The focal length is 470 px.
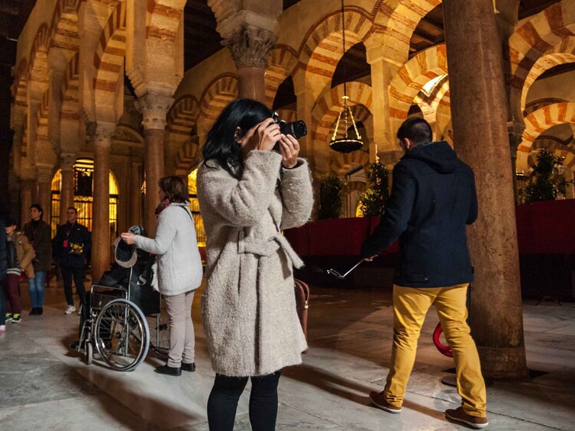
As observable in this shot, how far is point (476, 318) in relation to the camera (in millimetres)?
2900

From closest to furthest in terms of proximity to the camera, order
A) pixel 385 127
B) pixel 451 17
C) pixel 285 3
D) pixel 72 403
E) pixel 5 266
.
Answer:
pixel 72 403 → pixel 451 17 → pixel 5 266 → pixel 385 127 → pixel 285 3

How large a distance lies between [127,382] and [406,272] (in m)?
1.91

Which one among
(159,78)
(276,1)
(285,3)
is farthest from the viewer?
(285,3)

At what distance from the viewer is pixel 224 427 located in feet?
4.61

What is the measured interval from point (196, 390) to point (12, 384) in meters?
1.18

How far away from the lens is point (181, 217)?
124 inches

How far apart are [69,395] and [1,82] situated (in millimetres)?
17833

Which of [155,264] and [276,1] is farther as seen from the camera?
[276,1]

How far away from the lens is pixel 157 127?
8220 millimetres

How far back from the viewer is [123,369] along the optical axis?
10.3 ft

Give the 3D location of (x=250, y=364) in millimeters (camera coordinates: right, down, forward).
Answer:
(-107, 425, 1335)

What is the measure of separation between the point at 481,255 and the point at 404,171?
3.25 ft

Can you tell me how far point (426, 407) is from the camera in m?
2.41

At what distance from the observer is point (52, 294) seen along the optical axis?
8.93m

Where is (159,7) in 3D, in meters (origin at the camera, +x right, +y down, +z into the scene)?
(-2.08, -3.38, 7.55)

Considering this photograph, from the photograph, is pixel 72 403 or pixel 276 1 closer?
pixel 72 403

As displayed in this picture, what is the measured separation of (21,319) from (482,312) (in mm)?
5255

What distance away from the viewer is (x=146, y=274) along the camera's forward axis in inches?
129

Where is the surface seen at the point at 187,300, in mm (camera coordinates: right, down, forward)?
(-684, 584, 3187)

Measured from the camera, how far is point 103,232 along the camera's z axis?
9.11 meters

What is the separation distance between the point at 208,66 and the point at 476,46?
1256cm

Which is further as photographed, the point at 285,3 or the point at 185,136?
the point at 185,136
